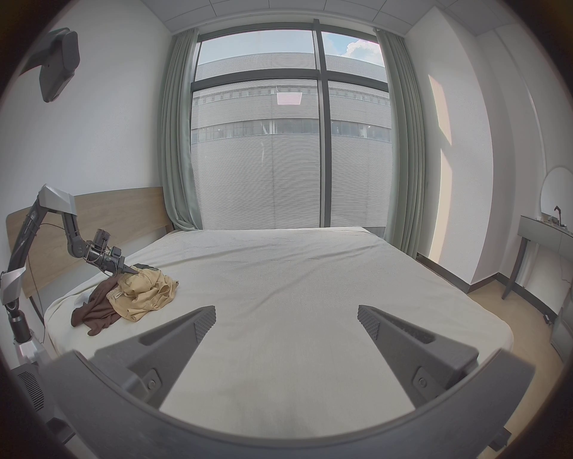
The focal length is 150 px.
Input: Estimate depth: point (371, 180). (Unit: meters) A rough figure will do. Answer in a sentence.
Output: Point (371, 180) sits about 1.4 meters away.
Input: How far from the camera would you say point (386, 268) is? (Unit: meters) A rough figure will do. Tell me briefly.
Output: About 0.7 meters.
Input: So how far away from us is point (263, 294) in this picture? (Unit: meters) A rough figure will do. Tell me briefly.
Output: Maybe 0.6 meters.
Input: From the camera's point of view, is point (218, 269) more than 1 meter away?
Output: No.
